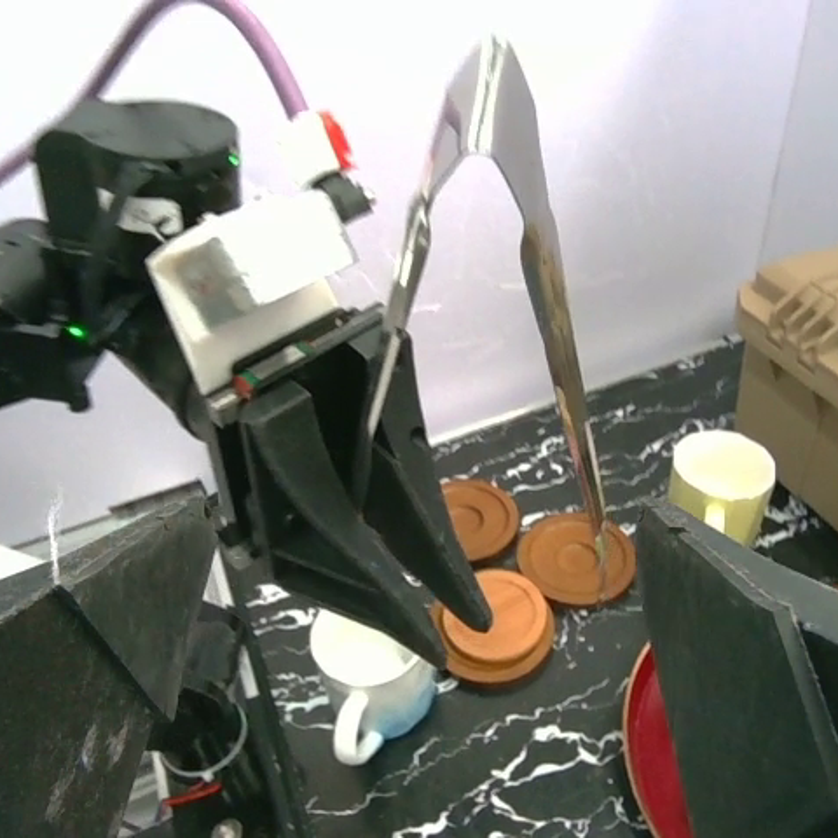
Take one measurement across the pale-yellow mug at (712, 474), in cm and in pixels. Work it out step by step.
Actual span ~ 8.3 cm
Endpoints: (673, 455), (766, 502)
Span in the image = sqrt((766 - 673)**2 + (502 - 455)**2) = 104 px
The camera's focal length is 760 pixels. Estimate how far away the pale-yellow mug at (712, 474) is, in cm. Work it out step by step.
Distance from the camera = focal length * actual span / span in the image = 760 * 8.3 / 104 = 60.7 cm
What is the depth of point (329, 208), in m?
0.222
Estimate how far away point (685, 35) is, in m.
0.744
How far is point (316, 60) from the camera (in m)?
0.620
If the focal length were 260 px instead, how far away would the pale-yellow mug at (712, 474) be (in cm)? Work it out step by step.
Distance from the camera = focal length * actual span / span in the image = 260 * 8.3 / 104 = 20.8 cm
